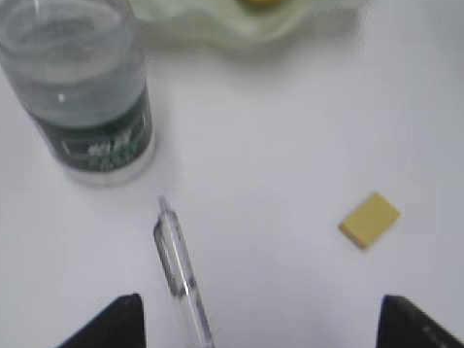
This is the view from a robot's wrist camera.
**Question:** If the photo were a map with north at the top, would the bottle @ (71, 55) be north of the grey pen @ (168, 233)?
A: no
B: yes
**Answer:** B: yes

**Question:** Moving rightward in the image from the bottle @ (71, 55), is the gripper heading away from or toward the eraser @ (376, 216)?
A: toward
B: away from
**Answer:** A: toward

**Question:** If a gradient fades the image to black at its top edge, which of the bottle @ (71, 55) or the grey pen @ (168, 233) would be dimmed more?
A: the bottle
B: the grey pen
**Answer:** A: the bottle

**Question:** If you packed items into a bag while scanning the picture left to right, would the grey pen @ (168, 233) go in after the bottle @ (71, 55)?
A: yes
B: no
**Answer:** A: yes

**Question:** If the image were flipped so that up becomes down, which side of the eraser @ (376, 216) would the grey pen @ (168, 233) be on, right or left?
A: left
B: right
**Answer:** A: left

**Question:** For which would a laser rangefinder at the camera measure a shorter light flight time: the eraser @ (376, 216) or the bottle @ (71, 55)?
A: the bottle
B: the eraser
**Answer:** A: the bottle

